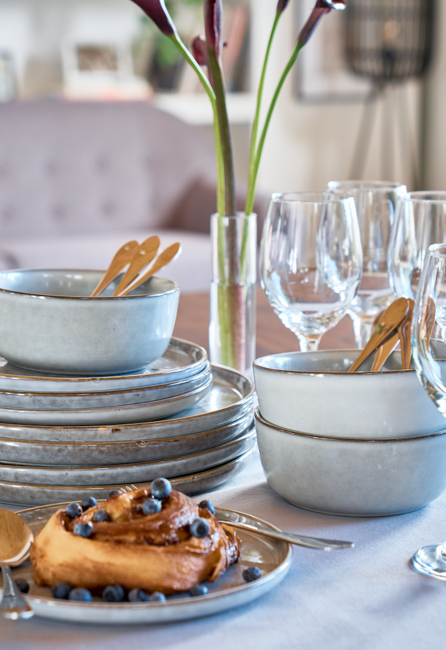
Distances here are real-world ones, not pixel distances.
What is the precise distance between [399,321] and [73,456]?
0.27 metres

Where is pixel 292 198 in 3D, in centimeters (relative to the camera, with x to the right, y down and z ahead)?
(7, -12, 89)

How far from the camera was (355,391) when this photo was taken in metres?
0.63

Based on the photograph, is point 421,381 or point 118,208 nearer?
point 421,381

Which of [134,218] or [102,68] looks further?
[102,68]

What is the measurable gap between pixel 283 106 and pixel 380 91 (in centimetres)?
49

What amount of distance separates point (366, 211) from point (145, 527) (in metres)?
0.53

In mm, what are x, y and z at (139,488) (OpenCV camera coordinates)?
(-51, 100, 561)

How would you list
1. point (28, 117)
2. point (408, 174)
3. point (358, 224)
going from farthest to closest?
point (408, 174) → point (28, 117) → point (358, 224)

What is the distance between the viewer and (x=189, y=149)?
356cm

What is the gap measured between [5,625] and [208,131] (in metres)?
4.31

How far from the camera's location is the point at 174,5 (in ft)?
13.3

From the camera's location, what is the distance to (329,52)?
4.59m

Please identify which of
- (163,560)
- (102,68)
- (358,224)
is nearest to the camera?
(163,560)

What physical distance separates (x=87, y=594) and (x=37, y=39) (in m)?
4.02

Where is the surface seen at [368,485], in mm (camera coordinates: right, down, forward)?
(102, 112, 640)

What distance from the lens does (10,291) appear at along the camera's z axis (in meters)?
0.71

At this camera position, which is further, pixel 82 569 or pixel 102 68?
pixel 102 68

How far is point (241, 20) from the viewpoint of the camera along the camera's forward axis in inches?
166

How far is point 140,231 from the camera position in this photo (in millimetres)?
3385

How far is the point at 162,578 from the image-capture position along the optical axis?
503mm

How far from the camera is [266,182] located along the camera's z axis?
14.9ft

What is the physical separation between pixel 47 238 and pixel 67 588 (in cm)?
282
